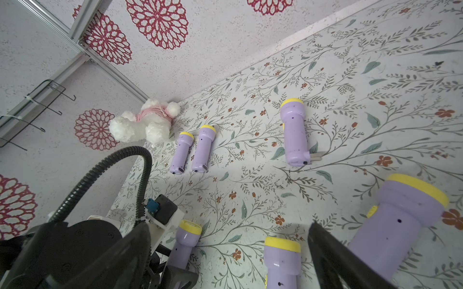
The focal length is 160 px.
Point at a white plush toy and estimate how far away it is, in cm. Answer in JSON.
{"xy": [126, 128], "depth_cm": 51.6}
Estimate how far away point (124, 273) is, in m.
0.077
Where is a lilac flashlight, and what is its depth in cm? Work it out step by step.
Position in the image: (185, 140)
Endpoints: (175, 174), (188, 132)
Apparent size = √((188 - 175)² + (174 - 132)²) = 44 px
Actual size ≈ 12.3 cm
Depth = focal length · actual size / apparent size = 160 · 12.3 / 44 = 44.7 cm
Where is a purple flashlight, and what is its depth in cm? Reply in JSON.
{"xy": [413, 203], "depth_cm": 15.4}
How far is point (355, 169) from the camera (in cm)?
23.3
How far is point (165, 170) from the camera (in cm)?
53.7
